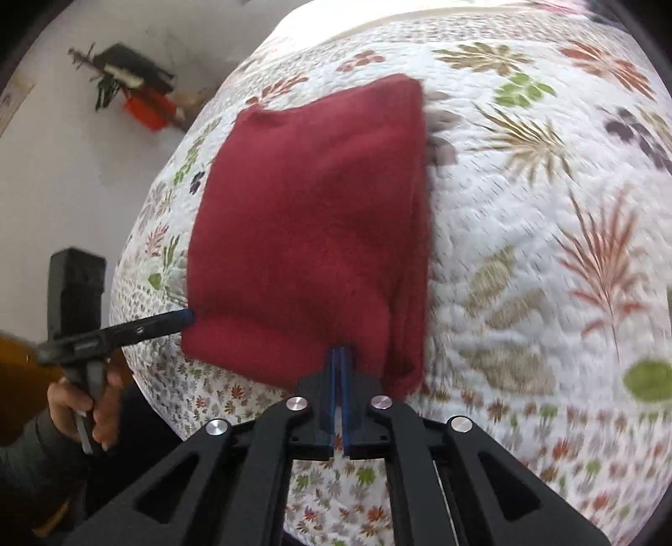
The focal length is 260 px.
The range from the camera to the spot at pixel (123, 209) is 1.55 m.
The distance of the spot at pixel (130, 207) from the spot at pixel (123, 209) is about 0.07 m.
The spot at pixel (271, 431) sits 0.07 m from the camera.
